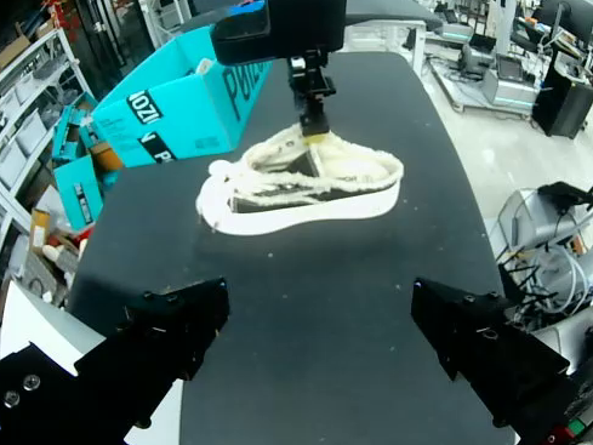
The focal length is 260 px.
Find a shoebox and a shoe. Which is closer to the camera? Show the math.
Shoebox: pixel (183, 107), depth ~ 34.0 cm
Shoe: pixel (289, 181), depth ~ 24.9 cm
Compare the depths: 24.9 < 34.0
Closer to the camera: shoe
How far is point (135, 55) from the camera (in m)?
2.414
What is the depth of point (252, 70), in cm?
49.6
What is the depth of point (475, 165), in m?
1.321
